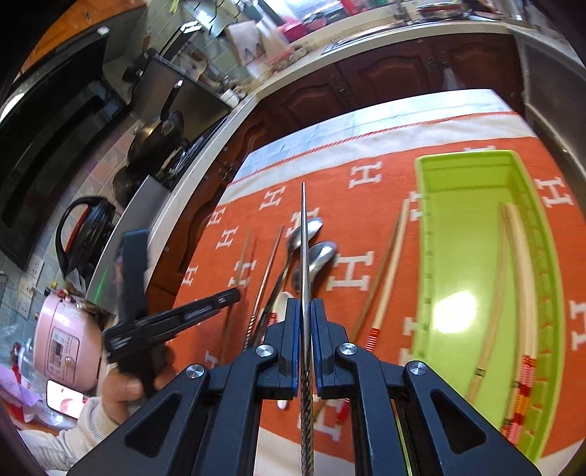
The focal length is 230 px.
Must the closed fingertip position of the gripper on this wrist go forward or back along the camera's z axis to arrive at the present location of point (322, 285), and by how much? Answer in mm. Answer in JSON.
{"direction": "forward", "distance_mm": 118}

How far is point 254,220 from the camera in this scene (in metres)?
0.393

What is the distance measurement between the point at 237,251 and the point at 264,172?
0.207 meters

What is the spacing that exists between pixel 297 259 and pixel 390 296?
0.130m

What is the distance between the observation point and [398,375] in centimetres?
6.9

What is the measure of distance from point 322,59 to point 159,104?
73.5cm

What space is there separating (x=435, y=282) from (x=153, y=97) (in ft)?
3.902

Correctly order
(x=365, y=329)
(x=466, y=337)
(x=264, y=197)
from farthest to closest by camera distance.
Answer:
1. (x=264, y=197)
2. (x=365, y=329)
3. (x=466, y=337)

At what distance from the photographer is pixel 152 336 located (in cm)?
14.2

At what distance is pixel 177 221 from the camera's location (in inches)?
19.66

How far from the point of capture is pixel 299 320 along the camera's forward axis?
0.100 metres

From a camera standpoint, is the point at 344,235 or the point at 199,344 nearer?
the point at 344,235

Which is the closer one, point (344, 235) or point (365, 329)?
point (365, 329)

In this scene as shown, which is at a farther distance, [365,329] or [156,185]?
[156,185]

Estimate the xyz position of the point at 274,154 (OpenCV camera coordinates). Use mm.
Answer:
(-69, -237, 509)

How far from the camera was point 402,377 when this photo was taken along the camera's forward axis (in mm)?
68

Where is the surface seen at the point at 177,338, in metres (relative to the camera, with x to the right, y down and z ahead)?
(-0.234, 0.162, 0.352)

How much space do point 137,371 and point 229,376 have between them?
15.9 cm

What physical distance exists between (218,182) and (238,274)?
404mm

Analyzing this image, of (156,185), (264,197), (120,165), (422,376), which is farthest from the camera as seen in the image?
(120,165)

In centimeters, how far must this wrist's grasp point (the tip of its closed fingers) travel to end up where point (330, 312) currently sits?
10.3

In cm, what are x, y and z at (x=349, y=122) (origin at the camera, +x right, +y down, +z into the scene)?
(9.8, -27.1, 40.8)

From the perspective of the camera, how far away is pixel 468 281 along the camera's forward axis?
0.521 ft

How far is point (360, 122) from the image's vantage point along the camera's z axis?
0.388 m

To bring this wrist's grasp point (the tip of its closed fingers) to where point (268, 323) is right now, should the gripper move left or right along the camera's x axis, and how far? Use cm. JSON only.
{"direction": "left", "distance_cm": 4.2}

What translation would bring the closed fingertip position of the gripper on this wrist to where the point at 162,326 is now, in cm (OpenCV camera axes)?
(-11.3, 2.3, 1.9)

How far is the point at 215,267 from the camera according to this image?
0.389 metres
